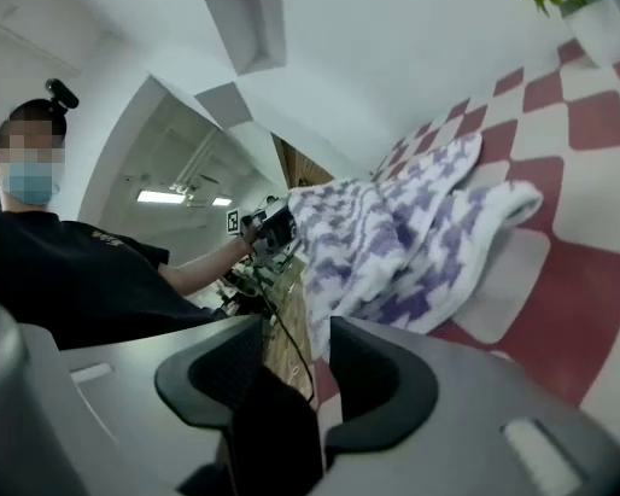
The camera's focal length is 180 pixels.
pixel (299, 114) depth (from camera) = 62.1 cm
farthest of pixel (292, 308) and pixel (146, 134) = pixel (292, 308)
distance camera to pixel (247, 118) = 93.0 cm
camera-to-pixel (354, 328) distance = 9.5 cm
